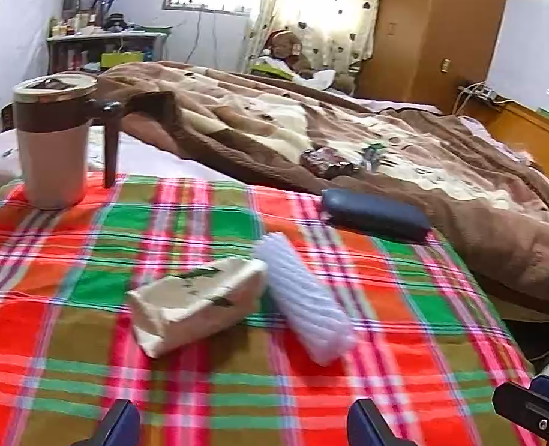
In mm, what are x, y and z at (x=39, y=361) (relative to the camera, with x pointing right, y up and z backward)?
(-143, -77, -179)

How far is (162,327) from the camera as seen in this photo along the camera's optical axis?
19.8 centimetres

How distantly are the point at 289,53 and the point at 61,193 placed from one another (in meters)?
2.37

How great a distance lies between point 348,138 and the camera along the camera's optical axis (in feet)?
3.65

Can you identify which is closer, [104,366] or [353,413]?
[353,413]

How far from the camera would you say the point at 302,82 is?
2.25 m

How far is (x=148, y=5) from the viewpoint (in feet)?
7.12

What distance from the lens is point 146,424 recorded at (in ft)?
0.54

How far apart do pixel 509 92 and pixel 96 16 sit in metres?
2.58

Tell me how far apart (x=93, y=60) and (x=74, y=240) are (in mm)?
2282

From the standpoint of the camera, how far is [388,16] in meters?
2.18

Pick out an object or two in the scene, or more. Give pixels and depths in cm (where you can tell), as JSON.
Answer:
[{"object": "brown-and-cream mug", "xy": [51, 146], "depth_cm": 30.3}, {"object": "brown blanket", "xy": [430, 175], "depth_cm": 99.0}, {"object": "dark blue glasses case", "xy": [373, 214]}, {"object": "plaid table", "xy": [11, 367], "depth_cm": 16.9}, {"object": "beige tissue pack", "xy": [198, 302], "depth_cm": 21.0}, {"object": "white foam net sleeve", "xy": [303, 304]}]

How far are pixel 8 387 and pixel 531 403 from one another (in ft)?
0.94

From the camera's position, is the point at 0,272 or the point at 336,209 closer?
the point at 0,272

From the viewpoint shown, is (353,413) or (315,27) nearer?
(353,413)

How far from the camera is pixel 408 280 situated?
346mm

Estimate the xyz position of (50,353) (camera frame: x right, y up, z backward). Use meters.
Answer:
(-0.138, -0.074, -0.186)

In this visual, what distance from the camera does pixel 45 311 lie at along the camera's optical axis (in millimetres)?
213
